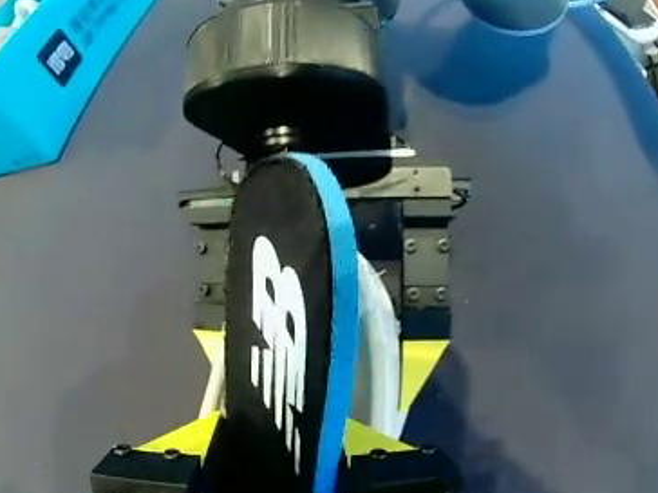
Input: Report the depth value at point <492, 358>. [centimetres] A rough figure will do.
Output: 20 centimeters.
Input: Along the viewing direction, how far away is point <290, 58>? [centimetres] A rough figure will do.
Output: 9 centimeters.
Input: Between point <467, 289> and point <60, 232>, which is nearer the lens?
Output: Point <467, 289>.
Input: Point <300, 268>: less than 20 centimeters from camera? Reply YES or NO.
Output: YES.
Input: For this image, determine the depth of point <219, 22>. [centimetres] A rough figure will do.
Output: 10 centimeters.
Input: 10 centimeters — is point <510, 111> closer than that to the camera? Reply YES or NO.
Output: NO.
